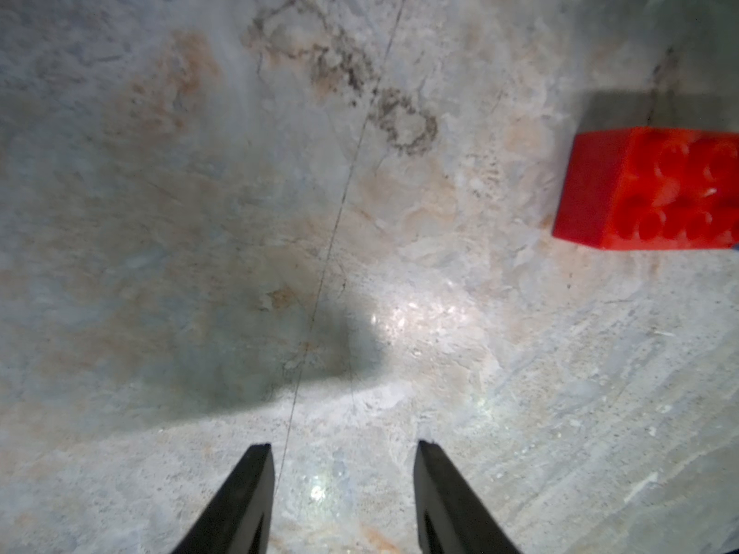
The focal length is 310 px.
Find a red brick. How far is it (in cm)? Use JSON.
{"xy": [662, 191], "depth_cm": 9.1}
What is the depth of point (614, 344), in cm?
12.9
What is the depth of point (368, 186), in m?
0.094
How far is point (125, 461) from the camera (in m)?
0.110
